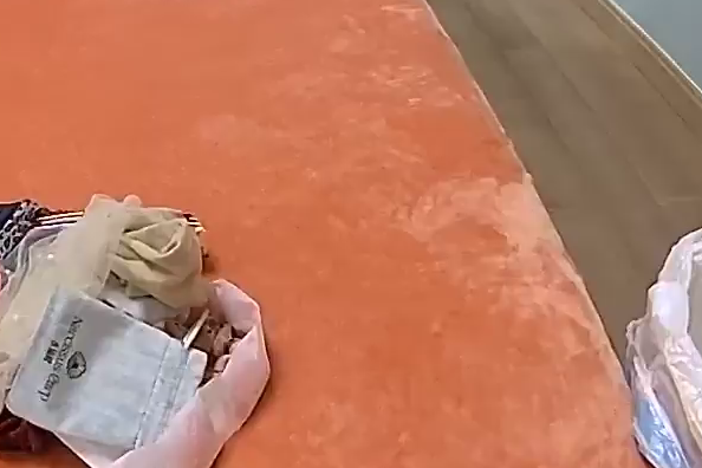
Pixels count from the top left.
- Would someone who claims the trash lies left of the image centre be mistaken? Format: JSON
- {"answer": "no"}
- Were the trash exchanged with an item placed at the very middle of the picture, in which direction, right or left, would the item be carried? Format: JSON
- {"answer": "left"}
